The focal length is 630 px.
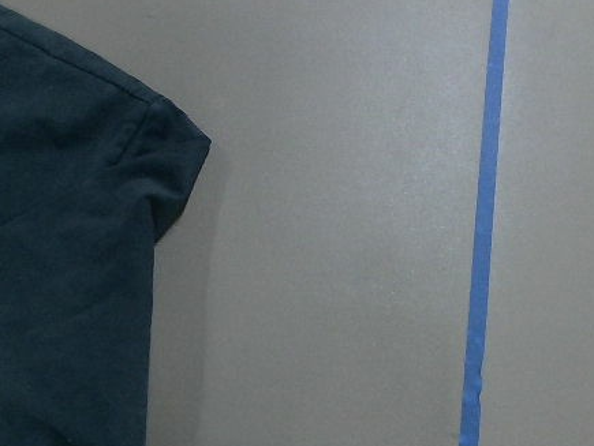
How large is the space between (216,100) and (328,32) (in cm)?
8.2

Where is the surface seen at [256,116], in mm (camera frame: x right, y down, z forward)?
(-24, -63, 379)

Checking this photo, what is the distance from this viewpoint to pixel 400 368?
0.330m

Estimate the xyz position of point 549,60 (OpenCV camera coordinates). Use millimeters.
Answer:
(156, -100, 389)

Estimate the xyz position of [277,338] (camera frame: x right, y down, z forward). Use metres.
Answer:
(-0.010, 0.062, 0.337)

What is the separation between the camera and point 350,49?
0.392 m

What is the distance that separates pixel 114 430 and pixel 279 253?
0.407ft

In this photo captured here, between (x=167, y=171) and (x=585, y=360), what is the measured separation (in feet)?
0.825

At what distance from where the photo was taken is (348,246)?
352mm

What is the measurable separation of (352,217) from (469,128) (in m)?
0.090

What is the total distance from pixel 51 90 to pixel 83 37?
1.67 inches

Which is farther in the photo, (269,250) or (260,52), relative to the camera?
(260,52)

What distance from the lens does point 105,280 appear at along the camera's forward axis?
0.338 metres

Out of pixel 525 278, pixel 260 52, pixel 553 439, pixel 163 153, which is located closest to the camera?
pixel 553 439

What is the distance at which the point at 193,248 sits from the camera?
0.356m

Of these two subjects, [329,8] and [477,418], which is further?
[329,8]

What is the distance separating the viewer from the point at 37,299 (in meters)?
0.339

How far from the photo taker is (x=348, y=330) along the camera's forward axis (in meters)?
0.337

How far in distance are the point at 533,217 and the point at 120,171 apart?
23.6 centimetres

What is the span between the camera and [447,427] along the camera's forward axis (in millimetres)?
320

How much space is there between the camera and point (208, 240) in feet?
1.171

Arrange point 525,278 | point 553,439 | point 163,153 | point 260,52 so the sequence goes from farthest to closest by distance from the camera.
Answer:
point 260,52 → point 163,153 → point 525,278 → point 553,439

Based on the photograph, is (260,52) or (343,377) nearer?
(343,377)
